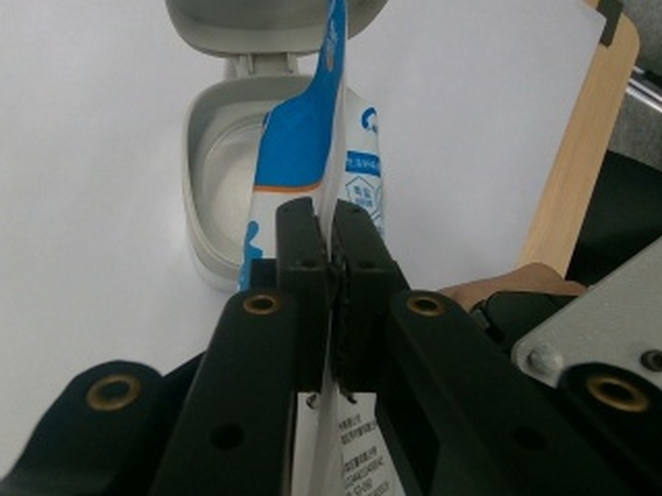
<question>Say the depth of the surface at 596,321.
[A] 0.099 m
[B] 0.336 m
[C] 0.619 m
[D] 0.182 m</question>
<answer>[A]</answer>
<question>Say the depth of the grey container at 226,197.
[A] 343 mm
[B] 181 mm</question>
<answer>[B]</answer>
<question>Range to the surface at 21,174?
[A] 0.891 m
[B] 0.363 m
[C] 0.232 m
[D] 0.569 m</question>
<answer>[C]</answer>
